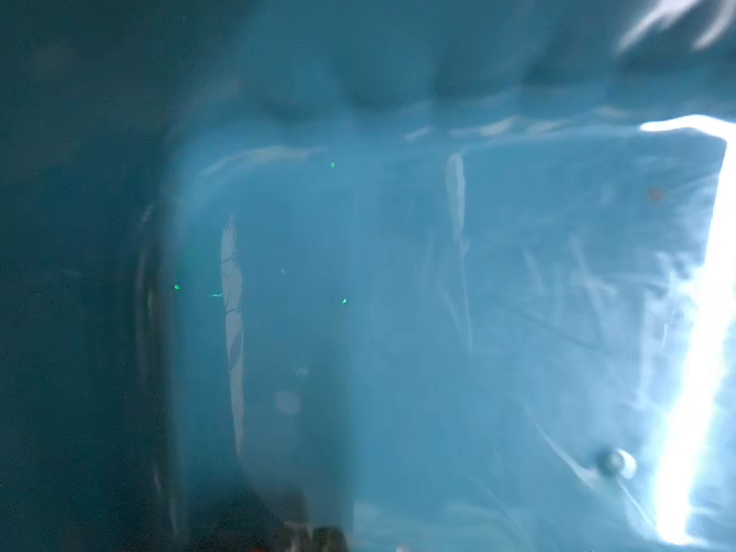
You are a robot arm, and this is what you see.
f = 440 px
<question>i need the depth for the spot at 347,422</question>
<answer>105 millimetres, roughly.</answer>
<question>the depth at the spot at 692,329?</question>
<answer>I'd estimate 98 millimetres.</answer>
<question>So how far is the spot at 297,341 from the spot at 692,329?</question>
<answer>About 82 millimetres, straight-line.</answer>
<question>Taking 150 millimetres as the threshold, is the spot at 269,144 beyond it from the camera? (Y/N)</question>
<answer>N</answer>
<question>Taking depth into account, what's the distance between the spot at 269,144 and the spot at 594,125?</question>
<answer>Just about 66 millimetres.</answer>
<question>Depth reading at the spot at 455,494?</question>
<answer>That's 105 millimetres.</answer>
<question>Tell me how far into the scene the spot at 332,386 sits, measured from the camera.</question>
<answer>It's roughly 104 millimetres from the lens.</answer>
